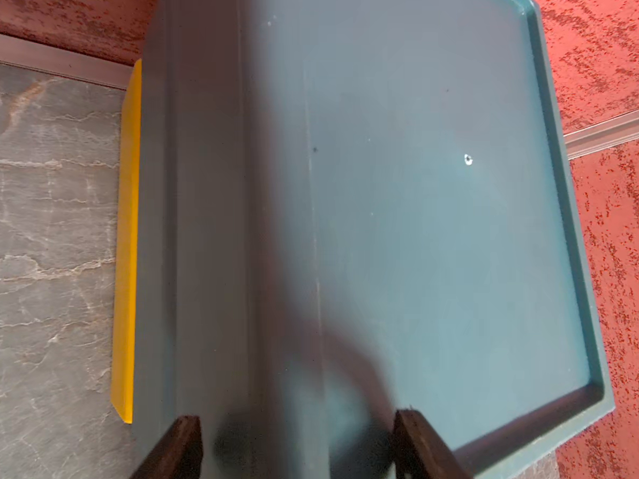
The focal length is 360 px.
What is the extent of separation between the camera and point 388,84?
0.123m

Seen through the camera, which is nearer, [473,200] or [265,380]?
[265,380]

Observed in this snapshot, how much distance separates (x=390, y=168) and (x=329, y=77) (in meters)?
0.033

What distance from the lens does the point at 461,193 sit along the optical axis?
141 mm

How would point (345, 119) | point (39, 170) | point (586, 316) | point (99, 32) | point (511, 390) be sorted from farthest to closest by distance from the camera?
1. point (99, 32)
2. point (39, 170)
3. point (586, 316)
4. point (511, 390)
5. point (345, 119)

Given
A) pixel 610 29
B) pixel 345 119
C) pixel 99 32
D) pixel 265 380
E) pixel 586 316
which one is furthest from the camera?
pixel 610 29

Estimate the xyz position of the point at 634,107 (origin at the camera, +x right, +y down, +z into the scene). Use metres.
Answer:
(0.448, -0.178, 0.538)

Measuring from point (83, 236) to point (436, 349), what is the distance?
24.6cm

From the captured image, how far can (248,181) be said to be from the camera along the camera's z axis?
8.6 cm

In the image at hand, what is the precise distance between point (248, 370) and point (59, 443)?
0.230 m

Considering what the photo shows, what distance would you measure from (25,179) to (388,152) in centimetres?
25.0

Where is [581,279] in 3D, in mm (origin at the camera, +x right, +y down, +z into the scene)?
(128, 18, 186)

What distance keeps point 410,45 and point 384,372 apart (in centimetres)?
10.7

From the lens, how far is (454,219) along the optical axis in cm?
13.5

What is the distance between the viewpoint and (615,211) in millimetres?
594

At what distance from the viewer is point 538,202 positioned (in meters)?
0.179

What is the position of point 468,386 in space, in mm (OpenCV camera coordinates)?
(49, 46, 125)

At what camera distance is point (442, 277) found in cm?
12.6

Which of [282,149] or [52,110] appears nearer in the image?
[282,149]

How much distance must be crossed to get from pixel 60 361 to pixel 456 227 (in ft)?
0.831

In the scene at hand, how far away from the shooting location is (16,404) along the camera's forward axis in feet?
0.701

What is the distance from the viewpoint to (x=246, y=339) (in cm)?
8.2

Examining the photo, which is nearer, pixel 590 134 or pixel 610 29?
pixel 610 29
